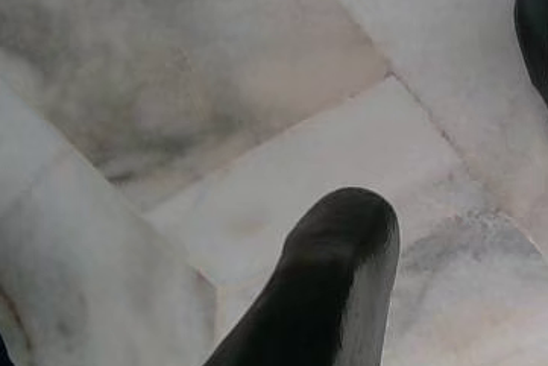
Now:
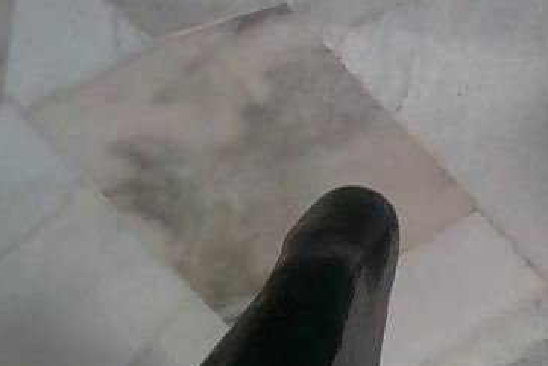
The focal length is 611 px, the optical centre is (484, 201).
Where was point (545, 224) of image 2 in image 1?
[465, 94]
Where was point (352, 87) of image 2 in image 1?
out of view
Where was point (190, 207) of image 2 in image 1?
[63, 46]
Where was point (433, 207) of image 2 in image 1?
[344, 66]
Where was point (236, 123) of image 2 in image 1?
out of view
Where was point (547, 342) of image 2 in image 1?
[458, 219]
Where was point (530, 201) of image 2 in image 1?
[450, 68]
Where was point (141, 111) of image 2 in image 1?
out of view
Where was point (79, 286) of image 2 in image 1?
out of view
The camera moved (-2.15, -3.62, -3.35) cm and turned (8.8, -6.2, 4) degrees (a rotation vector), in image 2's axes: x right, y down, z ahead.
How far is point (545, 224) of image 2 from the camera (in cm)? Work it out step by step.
Match in image 1: (465, 94)
Lens distortion: small
Corrected for the turn = (465, 94) rotated by (-8.8, 6.2, -4) degrees = (527, 188)
Disparity in y = 188 - 224 = -36 px
Pixels from centre = 188 - 201 = -13 px
Depth = (focal length × move down - pixels from centre × move ahead) / disparity = (611 × (-3.62) - (-13) × (-3.35)) / (-36) = (-2211.82 - 43.55) / (-36) = -2255.37 / (-36) = 62.6 cm
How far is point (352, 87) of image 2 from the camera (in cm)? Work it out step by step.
Match in image 1: out of view, so can't triangulate
Depth ≈ 61.5 cm
